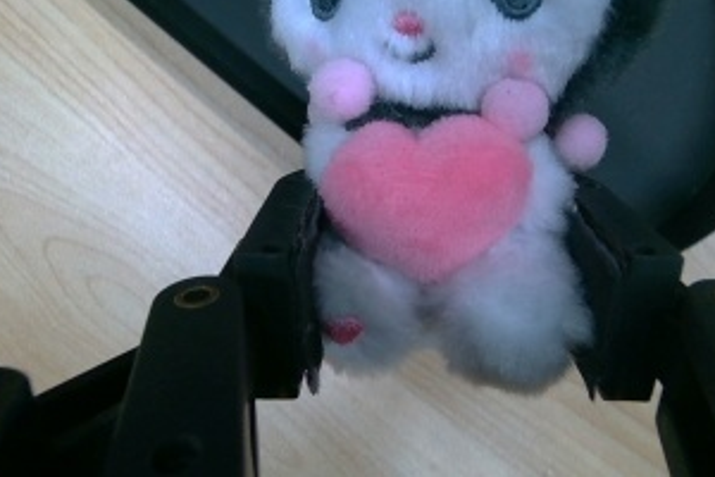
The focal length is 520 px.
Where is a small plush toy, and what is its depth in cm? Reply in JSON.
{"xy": [461, 10], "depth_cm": 6.5}
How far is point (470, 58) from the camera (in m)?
0.067
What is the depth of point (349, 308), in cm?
7.0
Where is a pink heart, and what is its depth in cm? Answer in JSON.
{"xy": [423, 191], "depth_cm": 6.4}
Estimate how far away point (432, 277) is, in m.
0.067
